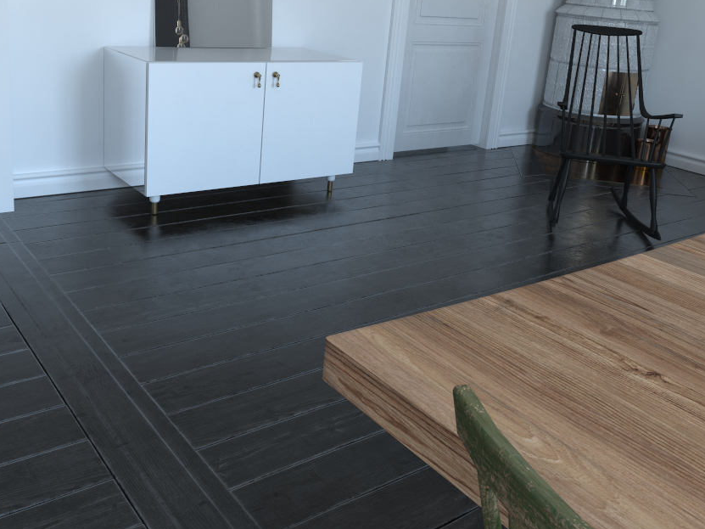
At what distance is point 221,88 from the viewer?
341 centimetres

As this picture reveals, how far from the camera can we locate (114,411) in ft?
6.69

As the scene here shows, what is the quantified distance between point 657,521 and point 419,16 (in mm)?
4470

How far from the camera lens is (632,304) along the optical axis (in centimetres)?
123

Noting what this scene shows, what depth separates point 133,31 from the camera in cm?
361

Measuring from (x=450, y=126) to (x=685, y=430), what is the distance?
461 cm

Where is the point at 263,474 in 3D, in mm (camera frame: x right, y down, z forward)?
(-217, 504, 1874)

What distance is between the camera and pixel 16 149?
3479 millimetres

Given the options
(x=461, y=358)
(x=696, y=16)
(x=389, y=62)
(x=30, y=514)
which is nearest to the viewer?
(x=461, y=358)

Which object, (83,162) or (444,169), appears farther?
(444,169)

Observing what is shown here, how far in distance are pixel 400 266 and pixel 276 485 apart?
1512mm

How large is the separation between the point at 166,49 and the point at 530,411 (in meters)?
7.18

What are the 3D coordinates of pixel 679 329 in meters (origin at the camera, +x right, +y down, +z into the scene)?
(0.49, 0.09, 1.16)

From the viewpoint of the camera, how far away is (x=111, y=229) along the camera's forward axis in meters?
3.29

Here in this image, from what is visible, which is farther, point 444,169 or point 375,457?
point 444,169

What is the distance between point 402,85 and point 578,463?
4.33 metres

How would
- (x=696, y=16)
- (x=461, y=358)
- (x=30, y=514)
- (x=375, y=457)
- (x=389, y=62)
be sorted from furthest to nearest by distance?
(x=696, y=16) → (x=389, y=62) → (x=375, y=457) → (x=30, y=514) → (x=461, y=358)

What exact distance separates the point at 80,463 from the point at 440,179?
317cm

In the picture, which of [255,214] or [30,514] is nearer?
[30,514]

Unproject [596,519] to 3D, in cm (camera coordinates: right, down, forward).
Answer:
(23, 23, 73)

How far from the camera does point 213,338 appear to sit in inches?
97.3

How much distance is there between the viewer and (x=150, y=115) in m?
3.24

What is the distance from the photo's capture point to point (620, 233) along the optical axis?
3912 millimetres
